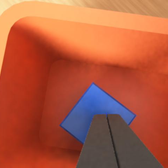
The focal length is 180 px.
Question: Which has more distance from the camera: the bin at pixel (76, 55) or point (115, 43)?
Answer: The bin at pixel (76, 55)

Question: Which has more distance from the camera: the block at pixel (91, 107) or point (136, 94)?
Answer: Point (136, 94)

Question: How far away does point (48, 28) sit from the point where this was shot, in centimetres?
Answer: About 9.7 centimetres

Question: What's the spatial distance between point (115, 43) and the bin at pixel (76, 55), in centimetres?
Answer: About 4.6 centimetres

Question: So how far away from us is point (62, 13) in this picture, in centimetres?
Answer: About 8.5 centimetres

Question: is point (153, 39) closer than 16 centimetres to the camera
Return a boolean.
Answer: True

